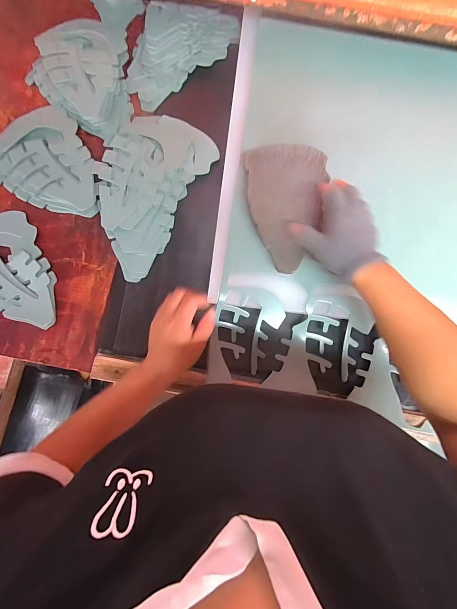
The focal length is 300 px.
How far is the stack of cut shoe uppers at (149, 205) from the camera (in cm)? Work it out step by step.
Opposite edges: (210, 137), (125, 280)
Physical size ≈ 26.7 cm
Size in pixels = √((210 - 125)² + (280 - 137)²) = 166 px
Distance = focal length × physical size / size in pixels = 300 × 26.7 / 166 = 48.3 cm
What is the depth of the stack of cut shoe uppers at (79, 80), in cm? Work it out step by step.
Opposite edges: (92, 19), (92, 135)
Physical size ≈ 19.5 cm
Size in pixels = 135 - 19 = 116 px
Distance = focal length × physical size / size in pixels = 300 × 19.5 / 116 = 50.4 cm
